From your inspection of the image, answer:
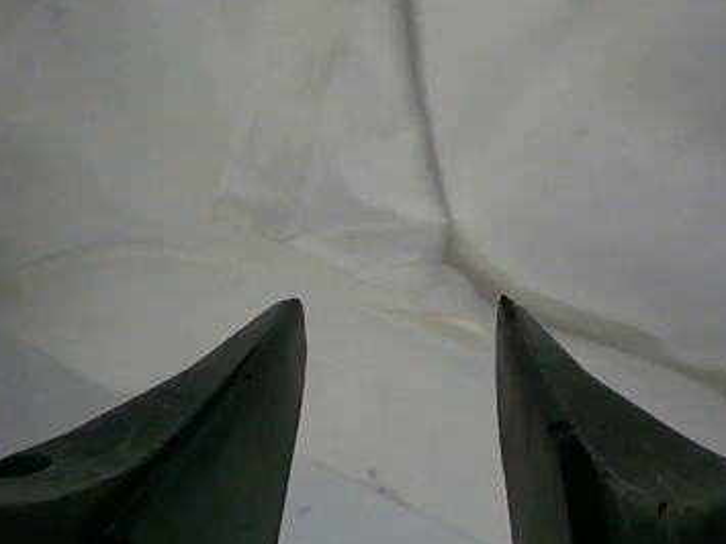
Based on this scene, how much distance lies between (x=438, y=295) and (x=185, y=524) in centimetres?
20.9

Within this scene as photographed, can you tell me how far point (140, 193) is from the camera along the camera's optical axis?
0.312 meters

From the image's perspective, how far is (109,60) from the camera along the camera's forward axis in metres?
0.294

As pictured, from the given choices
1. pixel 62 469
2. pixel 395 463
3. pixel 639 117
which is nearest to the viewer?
pixel 62 469

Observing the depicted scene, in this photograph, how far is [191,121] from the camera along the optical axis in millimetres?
293

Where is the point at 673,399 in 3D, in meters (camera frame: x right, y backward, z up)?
(0.108, -0.275, -0.044)

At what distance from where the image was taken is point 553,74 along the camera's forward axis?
9.68 inches

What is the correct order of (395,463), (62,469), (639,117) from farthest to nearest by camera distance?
(395,463) → (639,117) → (62,469)

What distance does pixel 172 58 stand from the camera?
285 mm

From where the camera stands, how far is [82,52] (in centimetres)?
29.6

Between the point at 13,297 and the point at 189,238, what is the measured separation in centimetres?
9.5

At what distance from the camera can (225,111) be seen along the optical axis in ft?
0.940

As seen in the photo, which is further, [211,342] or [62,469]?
[211,342]

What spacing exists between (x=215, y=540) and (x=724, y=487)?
5.6 cm

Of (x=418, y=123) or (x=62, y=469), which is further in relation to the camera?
(x=418, y=123)

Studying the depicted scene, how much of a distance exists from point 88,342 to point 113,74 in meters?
0.118

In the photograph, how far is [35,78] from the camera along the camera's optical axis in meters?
0.306

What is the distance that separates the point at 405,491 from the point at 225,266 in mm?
115

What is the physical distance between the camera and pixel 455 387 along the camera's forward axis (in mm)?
300

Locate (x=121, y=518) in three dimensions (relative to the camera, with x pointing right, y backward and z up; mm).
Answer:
(-19, -66, -19)

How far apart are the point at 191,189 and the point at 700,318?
0.187 m

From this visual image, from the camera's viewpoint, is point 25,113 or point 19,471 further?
point 25,113

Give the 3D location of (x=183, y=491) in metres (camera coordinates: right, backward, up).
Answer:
(-0.018, -0.082, -0.022)
